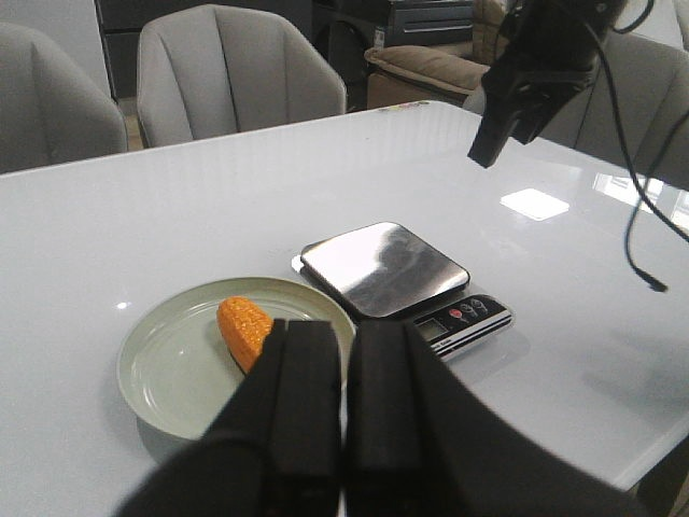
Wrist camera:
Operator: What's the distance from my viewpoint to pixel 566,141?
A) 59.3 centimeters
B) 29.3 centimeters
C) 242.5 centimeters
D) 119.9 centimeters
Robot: D
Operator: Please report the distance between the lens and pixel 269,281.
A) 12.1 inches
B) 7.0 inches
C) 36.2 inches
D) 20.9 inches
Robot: D
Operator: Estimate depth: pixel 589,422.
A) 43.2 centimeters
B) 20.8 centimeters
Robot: A
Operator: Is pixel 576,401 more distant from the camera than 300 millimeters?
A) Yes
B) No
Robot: A
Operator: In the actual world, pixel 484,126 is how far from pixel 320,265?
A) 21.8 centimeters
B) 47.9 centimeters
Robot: A
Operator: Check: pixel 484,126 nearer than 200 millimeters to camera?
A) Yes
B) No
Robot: B
